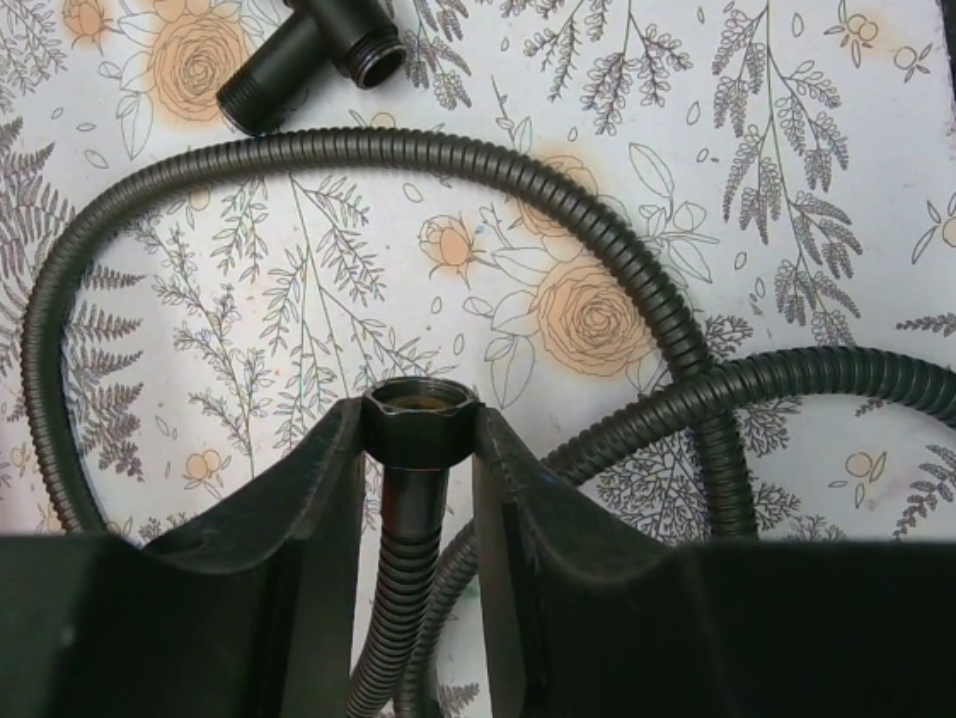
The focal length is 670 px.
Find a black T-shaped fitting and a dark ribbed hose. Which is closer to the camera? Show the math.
Black T-shaped fitting: at (339, 24), depth ≈ 21.2 cm
Dark ribbed hose: at (408, 561), depth ≈ 14.5 cm
Depths: 14.5 < 21.2
Closer to the camera: dark ribbed hose
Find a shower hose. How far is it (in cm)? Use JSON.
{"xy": [706, 393], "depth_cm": 18.9}
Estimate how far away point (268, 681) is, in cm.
6.4
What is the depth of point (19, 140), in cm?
27.4
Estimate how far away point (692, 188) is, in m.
0.208
